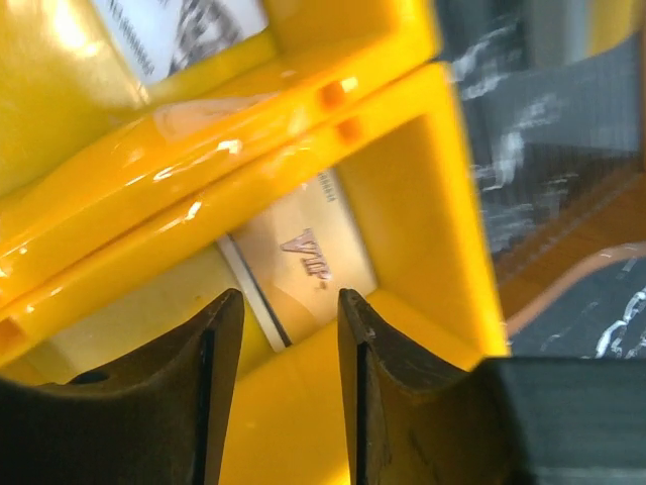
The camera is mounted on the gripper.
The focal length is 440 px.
What distance separates the spot at x=27, y=56 from the camera?
1) 0.079 metres
2) 0.230 metres
3) 0.135 metres
3) 0.135 metres
how far apart the spot at x=285, y=458 and the spot at x=180, y=327
1) 0.081 metres
2) 0.041 metres
1) 0.081 metres
How far back from the lens is the spot at x=573, y=183?
1) 0.082 metres
2) 0.150 metres
3) 0.273 metres
4) 0.045 metres
3) 0.273 metres
